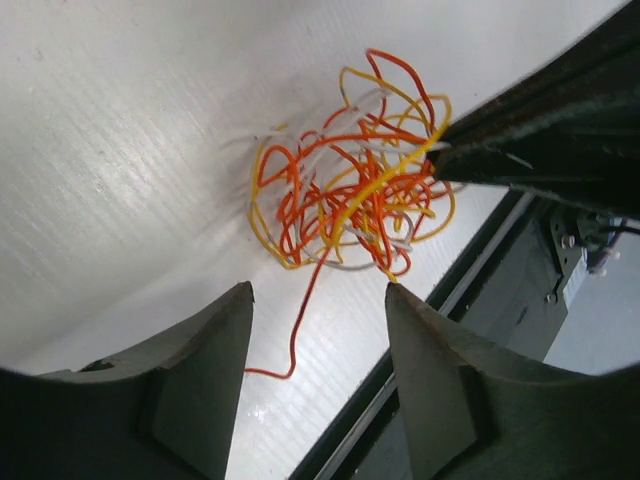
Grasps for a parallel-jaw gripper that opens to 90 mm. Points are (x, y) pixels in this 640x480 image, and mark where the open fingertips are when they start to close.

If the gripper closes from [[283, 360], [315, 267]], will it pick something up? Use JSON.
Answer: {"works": false, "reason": "finger_hits_object"}

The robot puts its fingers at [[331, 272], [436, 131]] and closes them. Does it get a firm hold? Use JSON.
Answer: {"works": true}

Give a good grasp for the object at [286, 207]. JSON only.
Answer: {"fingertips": [[325, 265], [436, 131]]}

